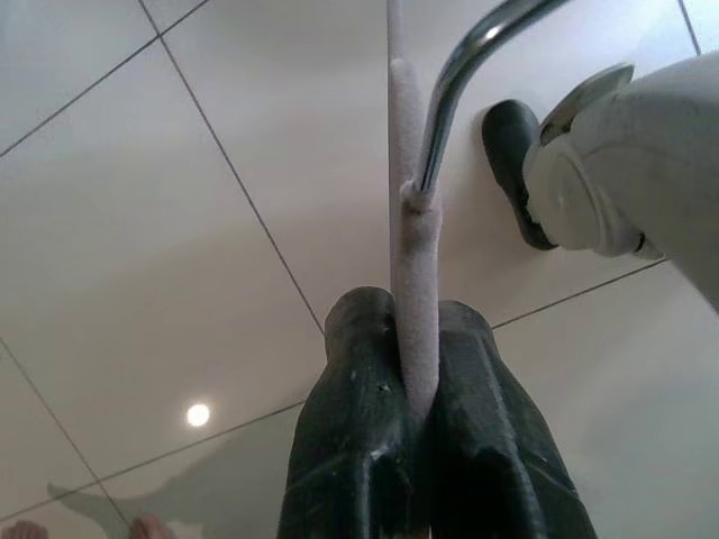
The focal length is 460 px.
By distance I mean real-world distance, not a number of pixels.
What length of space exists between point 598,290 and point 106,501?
3.261 ft

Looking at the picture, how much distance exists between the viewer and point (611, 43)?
536mm

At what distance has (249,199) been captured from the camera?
66.1 cm

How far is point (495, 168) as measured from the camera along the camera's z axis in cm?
57.7

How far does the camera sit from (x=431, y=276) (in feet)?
0.230

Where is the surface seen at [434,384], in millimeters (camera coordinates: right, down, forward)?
(10, 16, 65)

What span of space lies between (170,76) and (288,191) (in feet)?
0.758

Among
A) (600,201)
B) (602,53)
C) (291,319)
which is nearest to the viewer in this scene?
(600,201)

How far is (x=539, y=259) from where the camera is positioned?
61.6 cm

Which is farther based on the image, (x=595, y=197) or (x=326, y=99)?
(x=326, y=99)

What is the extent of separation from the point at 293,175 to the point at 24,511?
95.7 cm

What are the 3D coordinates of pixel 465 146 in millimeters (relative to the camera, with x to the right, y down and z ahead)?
(134, -165, 593)

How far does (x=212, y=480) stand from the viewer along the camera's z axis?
33.21 inches

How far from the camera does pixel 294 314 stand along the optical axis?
0.701 meters

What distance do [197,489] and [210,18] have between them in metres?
0.801

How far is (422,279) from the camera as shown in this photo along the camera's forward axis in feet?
0.228

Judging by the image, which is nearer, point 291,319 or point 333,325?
point 333,325

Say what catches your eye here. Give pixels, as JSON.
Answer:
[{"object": "pale hanger", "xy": [411, 236]}, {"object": "metal hook", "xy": [471, 56]}]
